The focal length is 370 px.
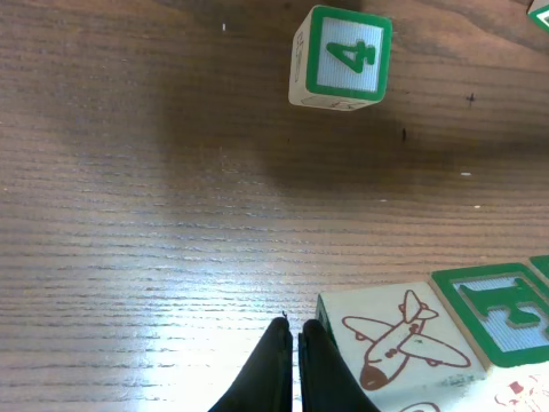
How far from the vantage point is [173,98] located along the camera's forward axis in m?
0.149

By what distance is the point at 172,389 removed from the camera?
0.164 metres

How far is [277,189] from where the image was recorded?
0.160 meters

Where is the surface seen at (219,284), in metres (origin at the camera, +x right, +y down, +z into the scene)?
(-0.023, 0.034, 0.161)

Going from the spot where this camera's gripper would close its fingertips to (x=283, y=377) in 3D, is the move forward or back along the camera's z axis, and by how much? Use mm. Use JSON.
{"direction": "back", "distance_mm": 23}

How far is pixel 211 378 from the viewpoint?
166 millimetres

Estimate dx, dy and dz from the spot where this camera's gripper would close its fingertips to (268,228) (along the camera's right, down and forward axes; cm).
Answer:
(-0.7, -2.4, 6.6)

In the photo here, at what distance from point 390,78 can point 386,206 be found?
0.188 feet

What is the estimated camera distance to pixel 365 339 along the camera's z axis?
86 millimetres

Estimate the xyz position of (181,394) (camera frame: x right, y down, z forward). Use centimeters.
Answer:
(-4.1, 8.3, 16.5)

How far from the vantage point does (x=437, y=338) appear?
0.280 ft

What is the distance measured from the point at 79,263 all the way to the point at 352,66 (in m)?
0.128

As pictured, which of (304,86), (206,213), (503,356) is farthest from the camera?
(206,213)

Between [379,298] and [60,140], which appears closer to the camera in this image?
[379,298]

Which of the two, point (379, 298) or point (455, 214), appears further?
point (455, 214)

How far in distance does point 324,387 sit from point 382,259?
11.9 centimetres

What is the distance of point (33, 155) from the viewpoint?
14.3cm

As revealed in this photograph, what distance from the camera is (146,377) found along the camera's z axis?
0.530ft

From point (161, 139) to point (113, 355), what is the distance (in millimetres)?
92

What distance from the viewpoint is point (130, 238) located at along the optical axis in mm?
153

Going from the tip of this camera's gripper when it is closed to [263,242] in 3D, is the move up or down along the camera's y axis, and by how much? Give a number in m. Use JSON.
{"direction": "up", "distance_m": 0.018}

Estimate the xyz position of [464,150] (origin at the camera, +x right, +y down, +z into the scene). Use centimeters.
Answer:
(9.1, -2.7, 17.2)

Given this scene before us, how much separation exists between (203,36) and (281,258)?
0.096 metres

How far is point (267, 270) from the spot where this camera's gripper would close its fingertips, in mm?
69

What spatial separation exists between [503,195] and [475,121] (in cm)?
4.0

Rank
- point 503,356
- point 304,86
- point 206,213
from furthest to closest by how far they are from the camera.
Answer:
1. point 206,213
2. point 304,86
3. point 503,356

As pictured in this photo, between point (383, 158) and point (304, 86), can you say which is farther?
point (383, 158)
